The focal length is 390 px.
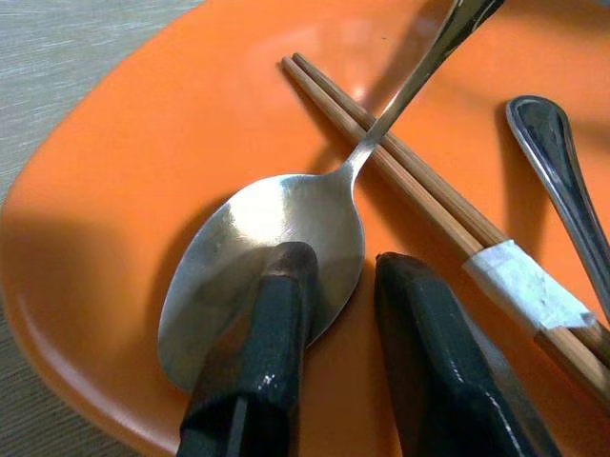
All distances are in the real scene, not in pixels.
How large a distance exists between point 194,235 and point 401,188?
0.06 metres

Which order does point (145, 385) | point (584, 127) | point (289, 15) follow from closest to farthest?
1. point (145, 385)
2. point (584, 127)
3. point (289, 15)

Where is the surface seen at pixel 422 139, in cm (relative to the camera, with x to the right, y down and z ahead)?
(3.8, -3.1, 13.0)

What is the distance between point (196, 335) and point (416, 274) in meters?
0.05

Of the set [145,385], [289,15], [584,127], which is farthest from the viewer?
[289,15]

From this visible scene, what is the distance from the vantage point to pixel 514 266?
0.09 meters

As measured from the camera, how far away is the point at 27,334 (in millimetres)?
91

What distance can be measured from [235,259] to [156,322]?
1.02 inches

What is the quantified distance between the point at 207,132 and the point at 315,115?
0.04 m

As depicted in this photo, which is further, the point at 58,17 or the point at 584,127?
the point at 58,17

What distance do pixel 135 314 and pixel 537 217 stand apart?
116 mm

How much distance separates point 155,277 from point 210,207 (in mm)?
27

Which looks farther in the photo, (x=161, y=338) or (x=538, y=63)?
(x=538, y=63)

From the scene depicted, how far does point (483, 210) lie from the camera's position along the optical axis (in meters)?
0.12

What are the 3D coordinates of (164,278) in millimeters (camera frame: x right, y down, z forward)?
(-41, 13, 108)

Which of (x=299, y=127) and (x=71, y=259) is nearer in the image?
(x=71, y=259)

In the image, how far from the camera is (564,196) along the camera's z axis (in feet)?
0.37

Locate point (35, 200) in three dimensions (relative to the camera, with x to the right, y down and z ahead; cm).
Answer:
(-7.6, -0.8, 10.6)

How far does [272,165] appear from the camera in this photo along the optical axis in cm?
13.0

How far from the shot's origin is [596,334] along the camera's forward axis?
81mm

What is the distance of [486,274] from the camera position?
0.295ft

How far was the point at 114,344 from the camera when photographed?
0.306 ft

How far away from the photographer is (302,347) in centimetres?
6.9
